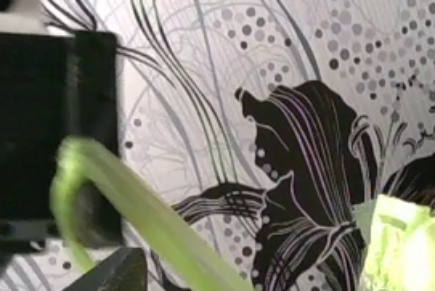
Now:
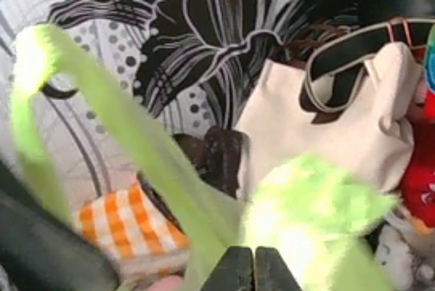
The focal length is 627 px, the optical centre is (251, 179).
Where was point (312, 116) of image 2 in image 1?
out of view
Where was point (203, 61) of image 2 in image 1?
[317, 243]
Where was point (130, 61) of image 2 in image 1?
[247, 251]
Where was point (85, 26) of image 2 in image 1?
[201, 223]
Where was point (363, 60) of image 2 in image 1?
out of view
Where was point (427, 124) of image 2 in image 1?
out of view
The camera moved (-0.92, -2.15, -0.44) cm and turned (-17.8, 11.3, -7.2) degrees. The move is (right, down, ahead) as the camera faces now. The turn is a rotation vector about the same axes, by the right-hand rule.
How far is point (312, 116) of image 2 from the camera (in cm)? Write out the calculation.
In image 1: out of view, so can't triangulate
Depth by eye ≈ 87.7 cm
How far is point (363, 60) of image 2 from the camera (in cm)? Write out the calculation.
In image 1: out of view, so can't triangulate
Depth by eye ≈ 81.4 cm
